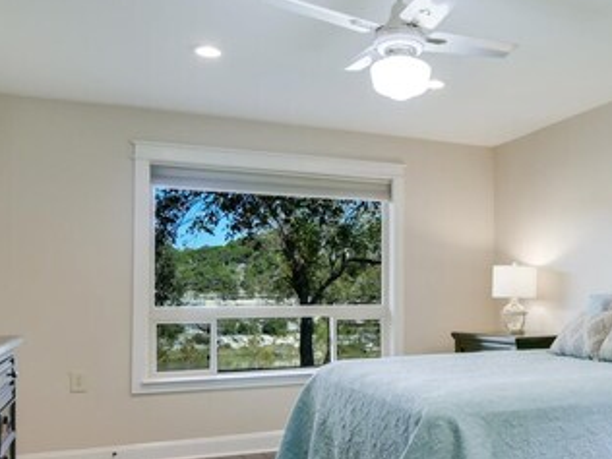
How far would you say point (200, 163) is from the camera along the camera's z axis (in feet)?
15.7

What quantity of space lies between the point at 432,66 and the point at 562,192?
1.60 meters

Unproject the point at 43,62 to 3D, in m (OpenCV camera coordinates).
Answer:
(-1.35, -0.86, 3.93)

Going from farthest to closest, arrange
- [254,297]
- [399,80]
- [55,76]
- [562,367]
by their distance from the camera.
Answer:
[254,297] > [55,76] > [562,367] > [399,80]

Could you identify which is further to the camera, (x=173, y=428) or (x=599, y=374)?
(x=173, y=428)

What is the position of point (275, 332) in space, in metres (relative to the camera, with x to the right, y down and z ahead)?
(-0.21, 0.76, 4.98)

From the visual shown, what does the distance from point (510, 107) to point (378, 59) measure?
2.16 m

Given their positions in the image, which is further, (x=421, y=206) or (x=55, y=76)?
(x=421, y=206)

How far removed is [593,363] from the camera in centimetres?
311

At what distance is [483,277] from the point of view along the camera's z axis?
5386 millimetres

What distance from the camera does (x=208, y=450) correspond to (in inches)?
181

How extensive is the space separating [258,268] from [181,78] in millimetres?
1505

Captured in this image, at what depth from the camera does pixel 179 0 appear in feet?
9.99

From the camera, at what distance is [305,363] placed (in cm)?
501

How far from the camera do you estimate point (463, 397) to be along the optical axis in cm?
226

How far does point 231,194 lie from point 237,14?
200cm

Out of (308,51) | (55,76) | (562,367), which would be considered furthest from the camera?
(55,76)

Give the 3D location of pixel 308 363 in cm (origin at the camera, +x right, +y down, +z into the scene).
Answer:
(3, 100, 502)

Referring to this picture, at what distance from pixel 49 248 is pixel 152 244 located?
1.95 feet

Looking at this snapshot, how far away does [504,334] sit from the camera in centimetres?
479

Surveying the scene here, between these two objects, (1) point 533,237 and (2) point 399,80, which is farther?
(1) point 533,237

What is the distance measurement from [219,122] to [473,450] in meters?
3.32

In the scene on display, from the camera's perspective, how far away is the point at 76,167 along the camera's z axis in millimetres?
4601
